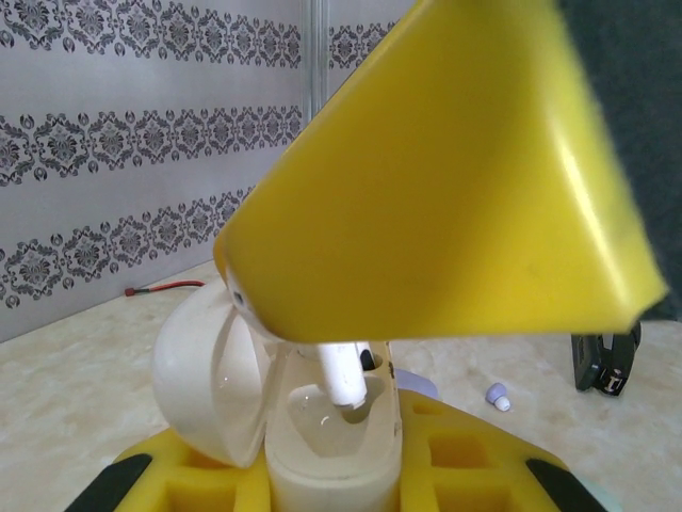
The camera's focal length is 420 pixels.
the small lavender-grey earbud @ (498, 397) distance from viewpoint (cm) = 37.3
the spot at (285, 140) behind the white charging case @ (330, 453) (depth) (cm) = 72.8
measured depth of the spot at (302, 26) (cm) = 75.3
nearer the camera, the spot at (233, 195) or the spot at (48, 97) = spot at (48, 97)
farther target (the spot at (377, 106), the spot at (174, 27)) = spot at (174, 27)
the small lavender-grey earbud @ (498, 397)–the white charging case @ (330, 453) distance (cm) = 35.9
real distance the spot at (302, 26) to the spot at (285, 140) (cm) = 20.4
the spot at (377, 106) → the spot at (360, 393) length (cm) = 4.7
